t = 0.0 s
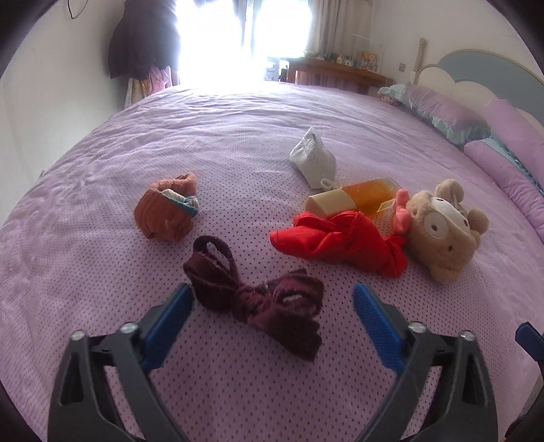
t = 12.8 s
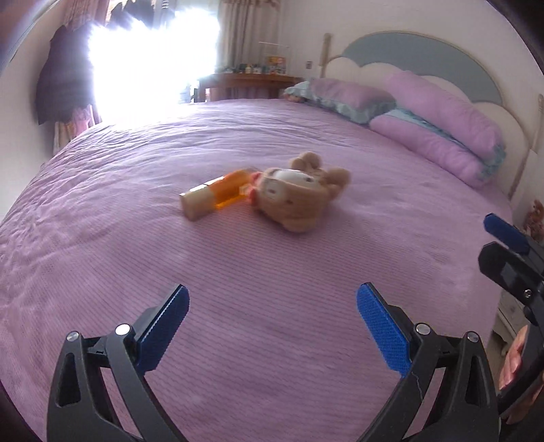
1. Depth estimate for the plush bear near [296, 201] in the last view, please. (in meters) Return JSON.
{"estimate_m": 0.213}
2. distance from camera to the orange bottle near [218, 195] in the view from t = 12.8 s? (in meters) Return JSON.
{"estimate_m": 0.248}
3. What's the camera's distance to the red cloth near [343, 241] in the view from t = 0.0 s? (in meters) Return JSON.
{"estimate_m": 0.139}
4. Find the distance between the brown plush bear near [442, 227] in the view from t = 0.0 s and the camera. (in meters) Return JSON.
{"estimate_m": 0.130}
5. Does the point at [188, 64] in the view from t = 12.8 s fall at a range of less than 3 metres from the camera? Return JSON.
{"estimate": true}
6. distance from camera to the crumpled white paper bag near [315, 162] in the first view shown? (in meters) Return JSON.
{"estimate_m": 0.220}
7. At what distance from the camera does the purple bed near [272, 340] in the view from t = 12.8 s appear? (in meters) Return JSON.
{"estimate_m": 0.142}
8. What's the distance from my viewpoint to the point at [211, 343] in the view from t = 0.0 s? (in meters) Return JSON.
{"estimate_m": 0.106}
